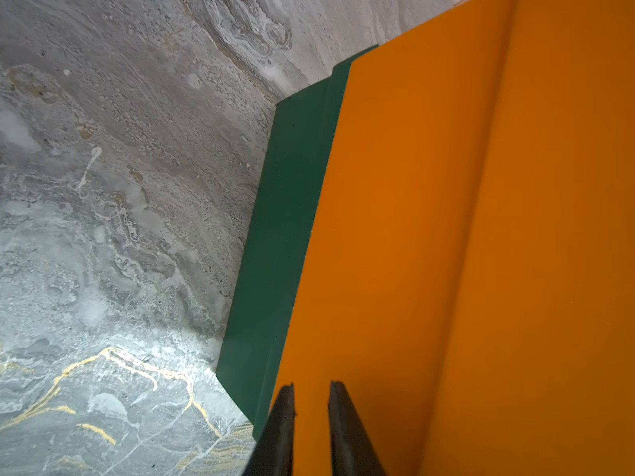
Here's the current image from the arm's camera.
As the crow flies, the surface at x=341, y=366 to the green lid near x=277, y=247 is 10.6 centimeters.
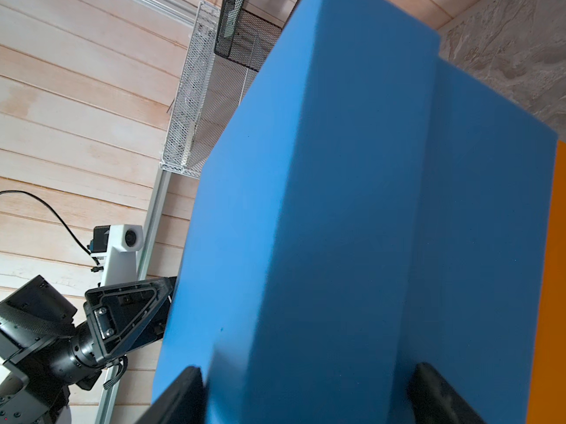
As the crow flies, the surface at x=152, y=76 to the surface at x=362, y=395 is 77.4 centimeters.
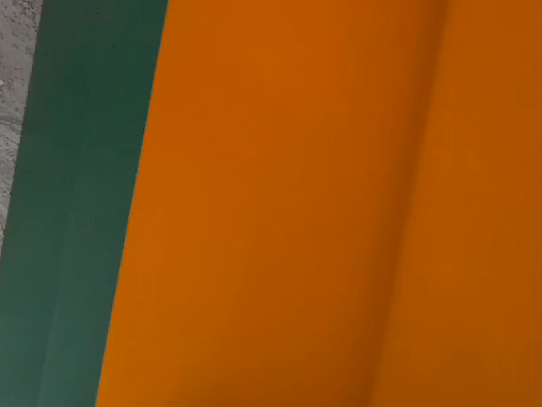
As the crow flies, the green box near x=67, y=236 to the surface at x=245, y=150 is 9.0 centimeters.
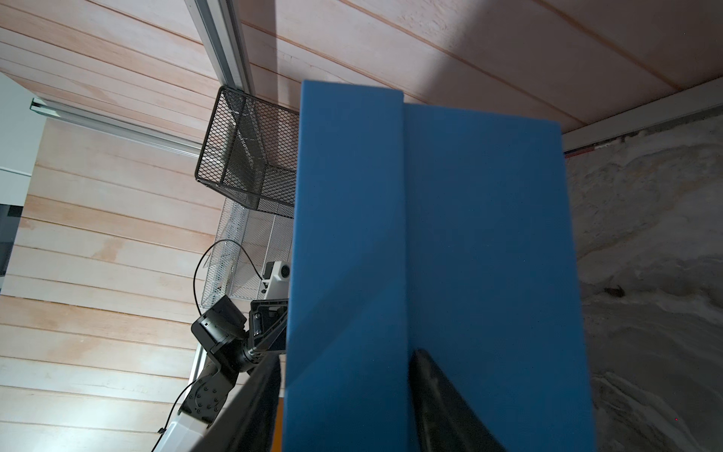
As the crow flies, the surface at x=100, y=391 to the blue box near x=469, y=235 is 91.3 centimeters.
